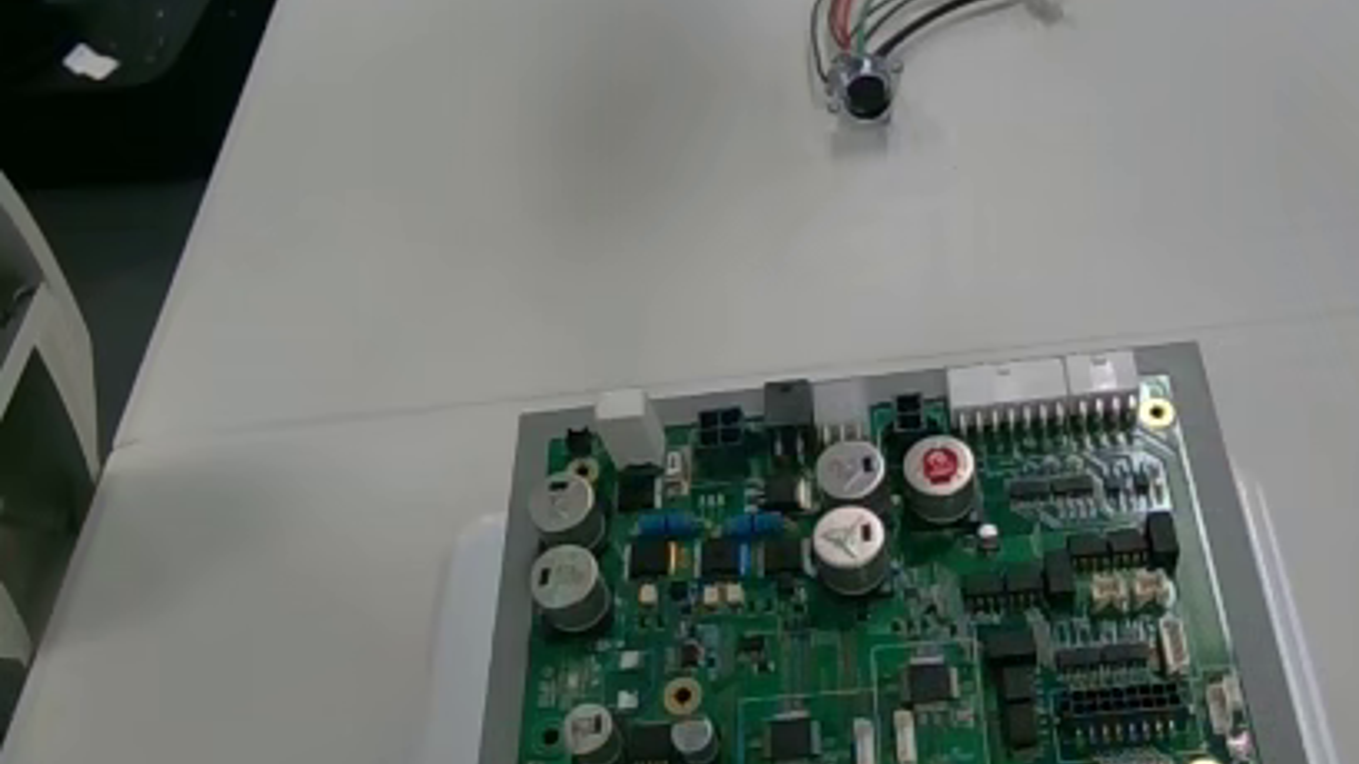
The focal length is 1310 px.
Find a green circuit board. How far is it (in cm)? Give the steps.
Position in the image: (1064, 685)
Edges: (525, 676), (1229, 639)
Span in pixels = √((1229 − 525)² + (676 − 639)²) = 705 px
Physical span ≈ 16.9 cm
Depth = focal length × physical span ÷ span in pixels = 1310 × 16.9 ÷ 705 = 31.4 cm
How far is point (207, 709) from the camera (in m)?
0.501
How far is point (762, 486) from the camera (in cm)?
34.7
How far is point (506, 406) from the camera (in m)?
0.572
